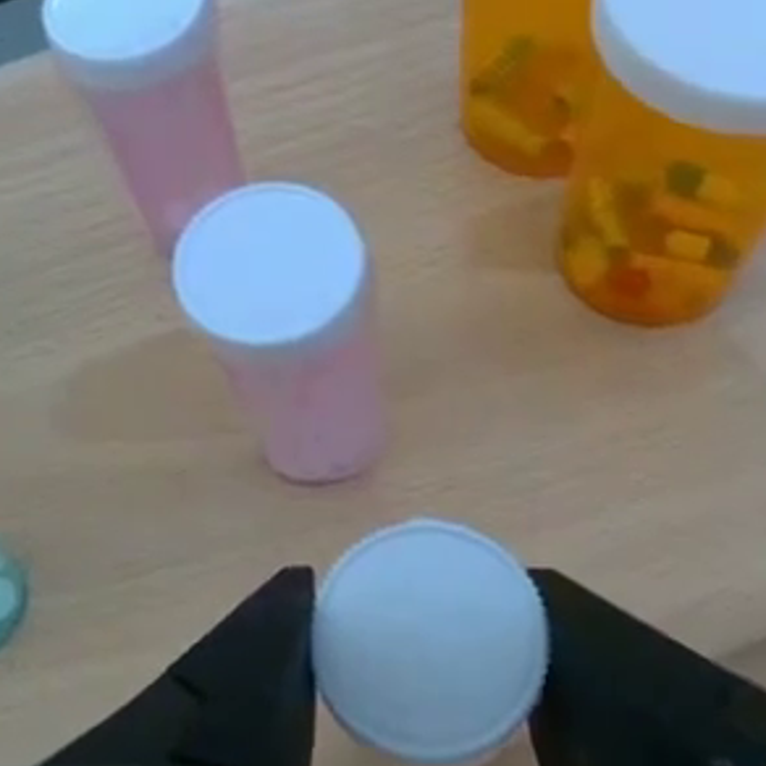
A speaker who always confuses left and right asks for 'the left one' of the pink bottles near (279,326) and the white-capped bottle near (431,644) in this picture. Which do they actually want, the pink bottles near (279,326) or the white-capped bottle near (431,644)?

The white-capped bottle

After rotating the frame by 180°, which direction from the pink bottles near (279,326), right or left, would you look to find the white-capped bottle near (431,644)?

Left

